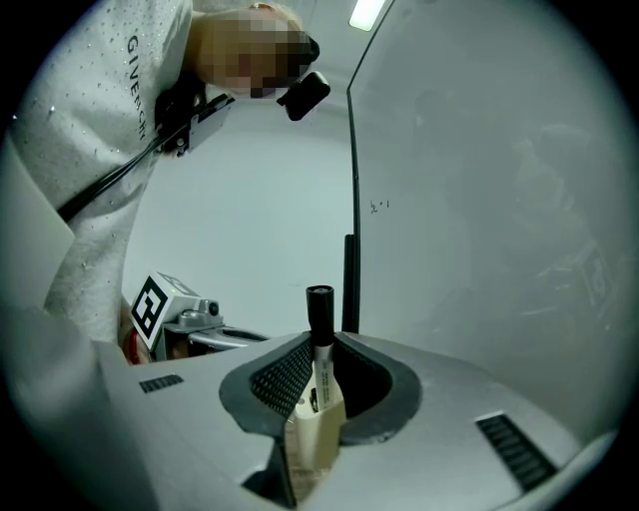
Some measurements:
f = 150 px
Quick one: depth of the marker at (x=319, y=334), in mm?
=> About 96mm
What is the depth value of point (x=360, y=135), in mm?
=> About 268mm
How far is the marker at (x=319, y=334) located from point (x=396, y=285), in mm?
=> About 107mm
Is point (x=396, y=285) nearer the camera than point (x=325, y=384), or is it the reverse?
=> Point (x=325, y=384)
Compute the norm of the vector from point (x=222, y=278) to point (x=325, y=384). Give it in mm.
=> About 1412mm
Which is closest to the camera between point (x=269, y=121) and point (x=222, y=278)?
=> Point (x=222, y=278)
